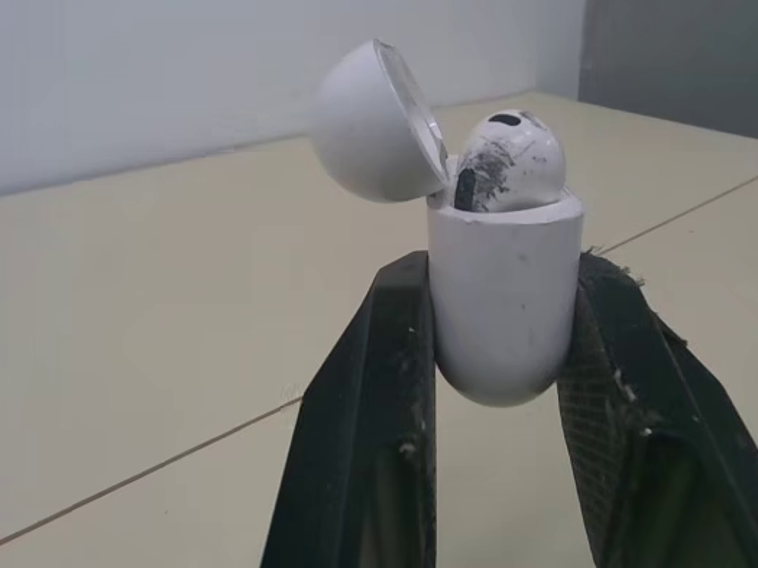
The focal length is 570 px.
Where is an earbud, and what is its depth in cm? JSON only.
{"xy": [511, 162], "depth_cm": 7.1}
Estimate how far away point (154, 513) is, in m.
0.196
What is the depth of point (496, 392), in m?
0.076
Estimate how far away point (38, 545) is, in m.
0.185
